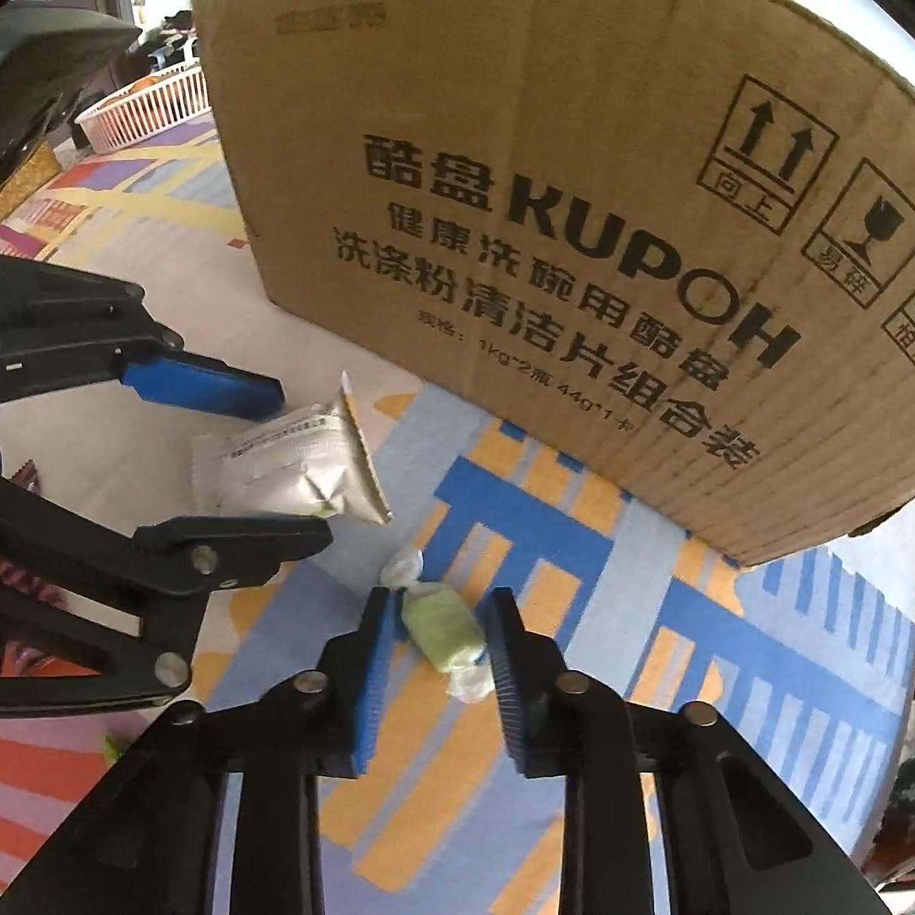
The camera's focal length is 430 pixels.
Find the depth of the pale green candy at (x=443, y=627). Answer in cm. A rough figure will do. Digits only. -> 11
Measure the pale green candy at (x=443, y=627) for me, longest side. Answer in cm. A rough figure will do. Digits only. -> 3
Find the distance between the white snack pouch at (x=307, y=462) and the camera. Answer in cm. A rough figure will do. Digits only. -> 12
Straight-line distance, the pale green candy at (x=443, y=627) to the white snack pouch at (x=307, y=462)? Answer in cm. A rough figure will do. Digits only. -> 6
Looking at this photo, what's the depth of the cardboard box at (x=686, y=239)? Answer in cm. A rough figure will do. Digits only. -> 6
